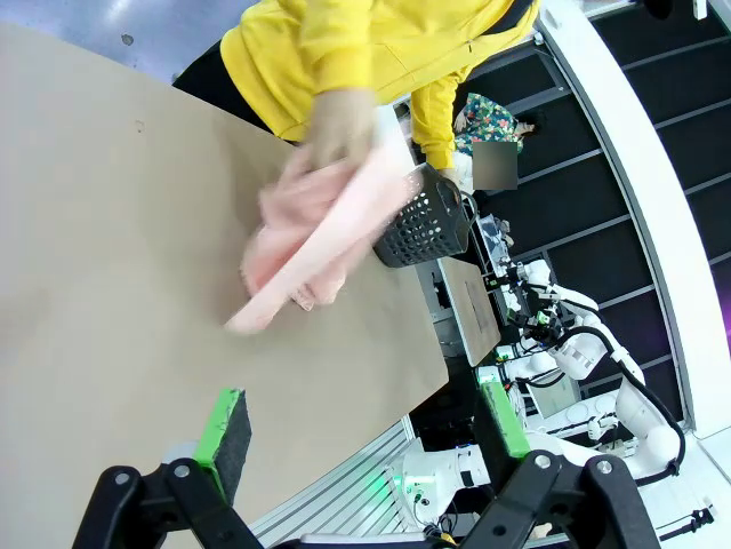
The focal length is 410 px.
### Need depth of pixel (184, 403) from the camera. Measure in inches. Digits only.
15.5

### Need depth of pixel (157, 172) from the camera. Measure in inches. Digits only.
18.0

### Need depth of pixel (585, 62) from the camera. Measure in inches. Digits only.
147.5

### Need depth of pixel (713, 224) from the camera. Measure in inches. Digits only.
123.8

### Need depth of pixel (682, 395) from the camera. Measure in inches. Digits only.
131.8

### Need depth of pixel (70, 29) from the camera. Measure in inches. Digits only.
48.7

